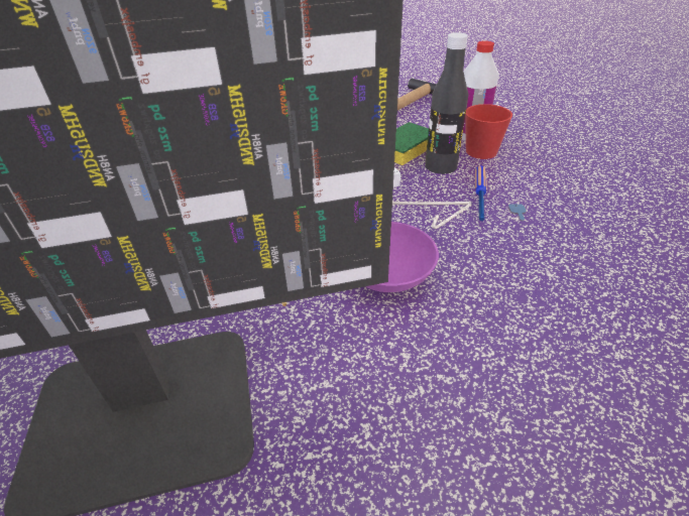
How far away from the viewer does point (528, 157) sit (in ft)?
2.77

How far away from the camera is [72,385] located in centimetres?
47.6

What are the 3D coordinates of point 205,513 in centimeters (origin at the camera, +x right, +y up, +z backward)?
(-12.1, -22.2, -38.9)

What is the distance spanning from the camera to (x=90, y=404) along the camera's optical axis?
0.46m

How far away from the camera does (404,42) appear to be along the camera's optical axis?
1456 millimetres

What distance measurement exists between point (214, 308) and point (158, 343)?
0.635 ft

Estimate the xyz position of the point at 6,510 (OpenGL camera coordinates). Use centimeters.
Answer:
(-29.4, -21.9, -38.3)

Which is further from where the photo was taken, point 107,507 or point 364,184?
point 107,507

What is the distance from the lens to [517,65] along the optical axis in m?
1.25

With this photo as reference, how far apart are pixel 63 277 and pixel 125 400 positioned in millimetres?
178

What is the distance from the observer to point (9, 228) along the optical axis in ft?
0.95

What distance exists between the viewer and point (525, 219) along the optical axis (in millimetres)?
698

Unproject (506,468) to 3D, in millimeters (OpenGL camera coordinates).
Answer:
(148, -192, -414)

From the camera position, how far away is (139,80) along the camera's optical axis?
25.0 cm

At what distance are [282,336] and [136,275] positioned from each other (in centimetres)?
22.8

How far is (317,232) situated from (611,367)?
0.37 m

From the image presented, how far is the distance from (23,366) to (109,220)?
1.084 ft

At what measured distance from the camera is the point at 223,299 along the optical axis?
0.38 meters

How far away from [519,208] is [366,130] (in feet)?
1.60
